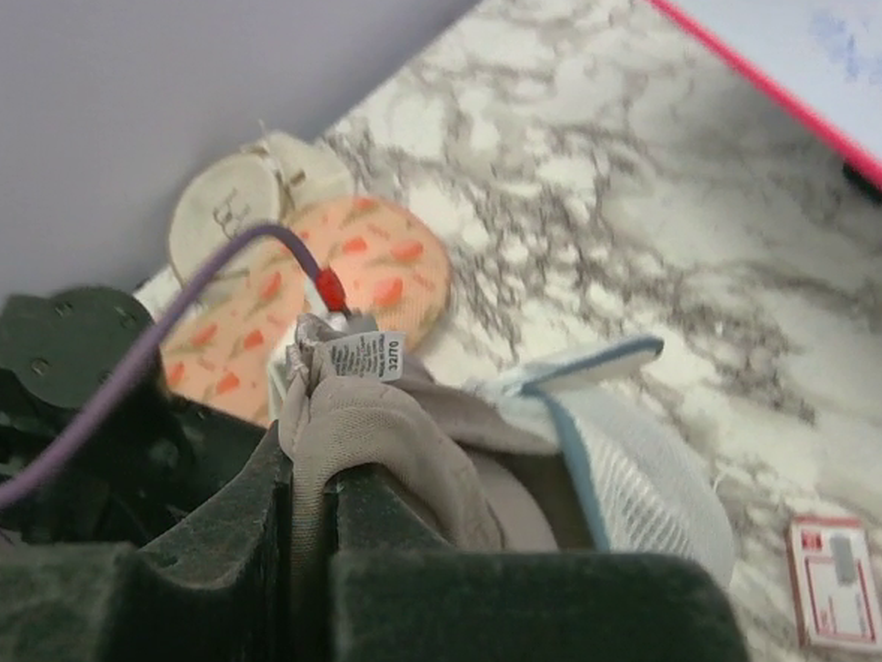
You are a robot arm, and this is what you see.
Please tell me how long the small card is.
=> Somewhere around 7.4 cm.
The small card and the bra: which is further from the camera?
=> The small card is the more distant one.
